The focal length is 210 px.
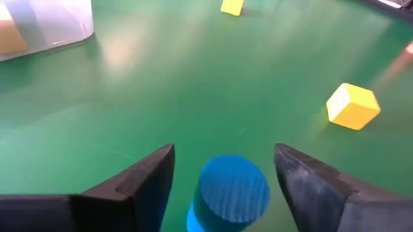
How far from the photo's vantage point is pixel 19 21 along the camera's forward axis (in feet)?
0.586

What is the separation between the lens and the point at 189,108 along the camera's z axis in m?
0.191

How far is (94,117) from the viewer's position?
0.167 meters

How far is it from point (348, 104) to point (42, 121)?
0.257 m

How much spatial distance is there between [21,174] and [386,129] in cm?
32.0

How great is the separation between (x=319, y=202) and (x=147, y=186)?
0.058m

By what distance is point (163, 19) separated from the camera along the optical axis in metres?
0.292

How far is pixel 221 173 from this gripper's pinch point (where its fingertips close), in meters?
0.029

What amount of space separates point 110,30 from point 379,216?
28.8 centimetres

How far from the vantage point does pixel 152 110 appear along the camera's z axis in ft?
0.597

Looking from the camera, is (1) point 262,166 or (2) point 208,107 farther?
(2) point 208,107

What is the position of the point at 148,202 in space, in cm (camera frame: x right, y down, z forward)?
(-2.0, 2.9, 7.0)

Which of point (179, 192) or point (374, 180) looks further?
point (374, 180)

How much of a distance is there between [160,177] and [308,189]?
0.183ft

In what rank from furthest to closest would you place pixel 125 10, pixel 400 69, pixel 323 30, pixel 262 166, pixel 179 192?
pixel 323 30
pixel 400 69
pixel 125 10
pixel 262 166
pixel 179 192

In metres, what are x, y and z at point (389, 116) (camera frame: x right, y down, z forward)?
(0.206, -0.001, 0.235)

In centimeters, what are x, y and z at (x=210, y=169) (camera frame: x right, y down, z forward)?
(0.1, 2.1, 8.2)

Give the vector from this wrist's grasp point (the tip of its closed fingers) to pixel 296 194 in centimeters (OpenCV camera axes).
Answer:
(2.6, 1.2, -2.4)

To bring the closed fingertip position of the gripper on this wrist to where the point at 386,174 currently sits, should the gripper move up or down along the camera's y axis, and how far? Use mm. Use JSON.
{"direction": "down", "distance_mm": 30}

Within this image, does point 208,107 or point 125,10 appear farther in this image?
point 125,10

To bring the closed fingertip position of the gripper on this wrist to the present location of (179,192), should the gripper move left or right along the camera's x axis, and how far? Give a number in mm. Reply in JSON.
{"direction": "left", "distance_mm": 29}

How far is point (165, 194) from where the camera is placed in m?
0.089

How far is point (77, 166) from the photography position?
0.139 meters

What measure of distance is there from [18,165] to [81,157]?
0.119 feet

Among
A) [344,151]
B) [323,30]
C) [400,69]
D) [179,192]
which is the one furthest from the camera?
[323,30]

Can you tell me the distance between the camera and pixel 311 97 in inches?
9.16

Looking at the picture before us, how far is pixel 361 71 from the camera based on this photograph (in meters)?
0.293
